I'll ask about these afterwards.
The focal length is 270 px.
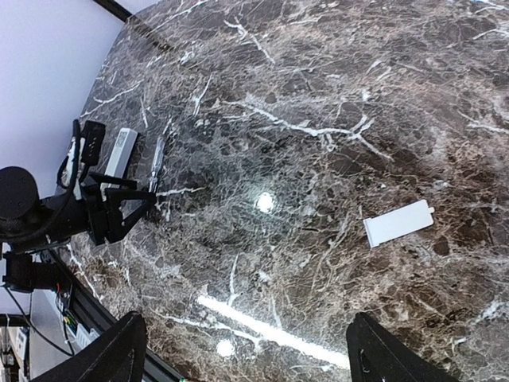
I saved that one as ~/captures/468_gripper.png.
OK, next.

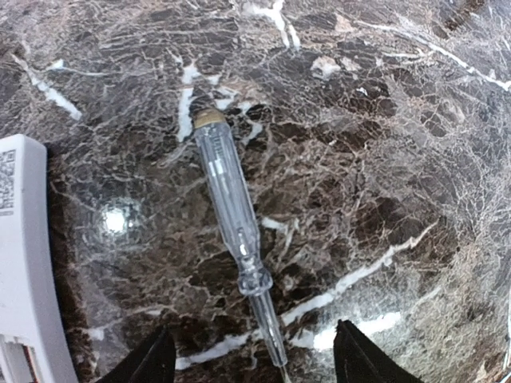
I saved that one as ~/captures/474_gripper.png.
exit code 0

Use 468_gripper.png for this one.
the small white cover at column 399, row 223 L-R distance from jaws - Right: 13.5 cm.
